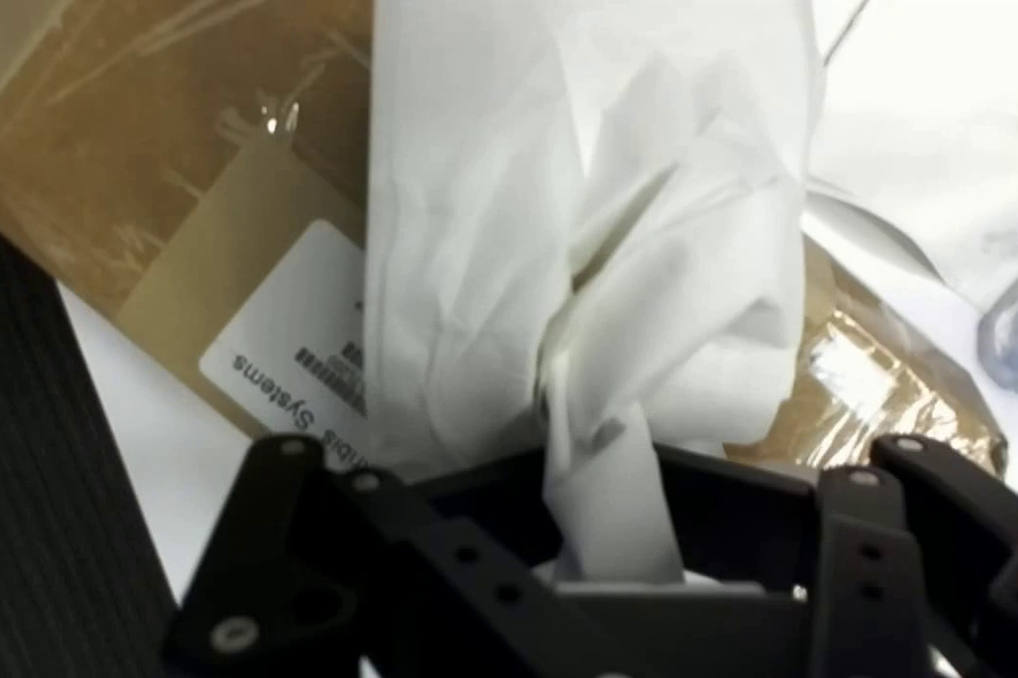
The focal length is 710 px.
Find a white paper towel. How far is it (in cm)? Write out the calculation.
Pixel: (590, 124)
Endpoints: (367, 280), (802, 293)
Apparent size = sqrt((802 - 367)**2 + (293 - 280)**2) = 435 px
True size ~ 8.2 cm
Distance = focal length * true size / apparent size = 710 * 8.2 / 435 = 13.4 cm
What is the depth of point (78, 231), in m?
0.178
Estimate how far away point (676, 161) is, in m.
0.127
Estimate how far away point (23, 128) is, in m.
0.176
